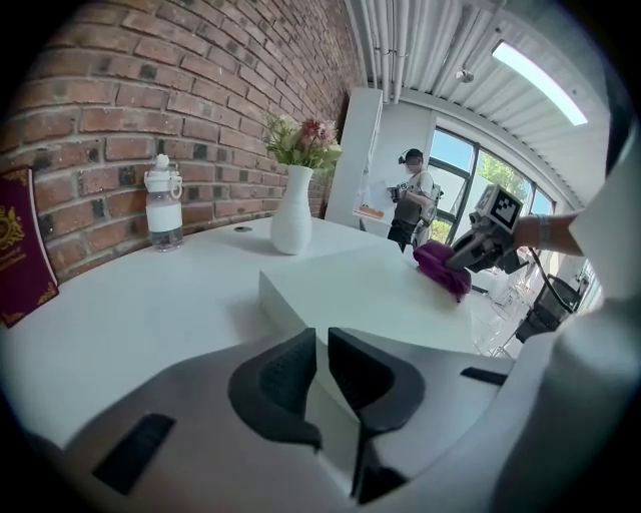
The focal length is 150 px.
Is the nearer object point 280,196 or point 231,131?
point 231,131

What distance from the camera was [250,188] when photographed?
0.545m

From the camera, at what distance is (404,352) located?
65 mm

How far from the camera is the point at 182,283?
0.196m

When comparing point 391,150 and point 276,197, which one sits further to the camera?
point 391,150

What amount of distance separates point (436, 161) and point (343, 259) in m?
3.083

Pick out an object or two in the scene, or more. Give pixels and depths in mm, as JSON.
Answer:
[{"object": "board", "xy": [371, 292], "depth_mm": 170}]

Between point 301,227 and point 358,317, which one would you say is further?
point 301,227

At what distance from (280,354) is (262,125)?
0.705m

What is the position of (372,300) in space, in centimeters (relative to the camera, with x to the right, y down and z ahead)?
(5.7, 4.9, 15.7)

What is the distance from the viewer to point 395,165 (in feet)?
6.473

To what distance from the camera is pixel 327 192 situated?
1.408 m

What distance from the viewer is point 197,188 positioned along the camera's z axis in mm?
343

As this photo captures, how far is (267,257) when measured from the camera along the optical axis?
33.6 cm

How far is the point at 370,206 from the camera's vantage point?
2245 mm

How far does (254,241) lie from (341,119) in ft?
4.662

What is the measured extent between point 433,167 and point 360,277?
3.078 metres

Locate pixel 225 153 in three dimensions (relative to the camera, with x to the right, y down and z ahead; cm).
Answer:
(-29.8, -32.2, 38.0)
